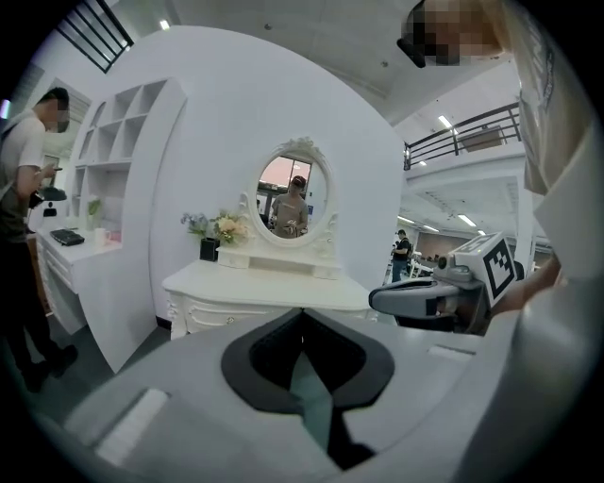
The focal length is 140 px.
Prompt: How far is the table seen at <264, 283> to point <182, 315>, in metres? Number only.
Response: 0.390

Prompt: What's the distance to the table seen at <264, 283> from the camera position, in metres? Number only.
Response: 0.650

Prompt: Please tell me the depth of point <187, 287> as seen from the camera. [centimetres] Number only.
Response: 44.2

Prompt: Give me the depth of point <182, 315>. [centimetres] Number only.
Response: 44.2

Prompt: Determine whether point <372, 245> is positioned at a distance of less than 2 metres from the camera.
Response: yes

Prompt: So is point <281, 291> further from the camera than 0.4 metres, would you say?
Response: yes

